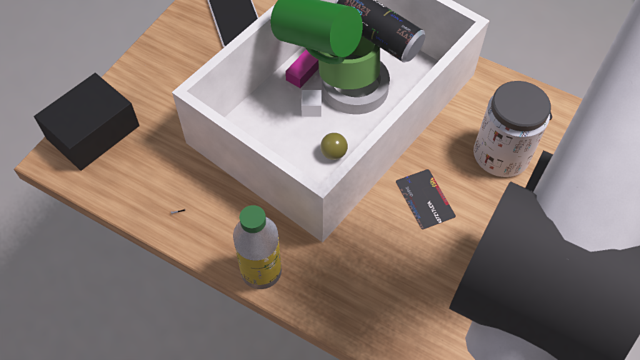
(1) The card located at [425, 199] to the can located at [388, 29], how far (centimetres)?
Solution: Approximately 24 cm
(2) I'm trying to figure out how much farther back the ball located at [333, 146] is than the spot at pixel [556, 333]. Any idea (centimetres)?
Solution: Approximately 54 cm
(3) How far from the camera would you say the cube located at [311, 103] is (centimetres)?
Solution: Approximately 105 cm
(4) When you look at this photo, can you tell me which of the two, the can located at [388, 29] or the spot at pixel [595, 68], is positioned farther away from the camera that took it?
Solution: The spot at pixel [595, 68]
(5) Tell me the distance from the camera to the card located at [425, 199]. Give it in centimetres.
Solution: Approximately 100 cm
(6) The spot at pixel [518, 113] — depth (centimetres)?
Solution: Approximately 93 cm
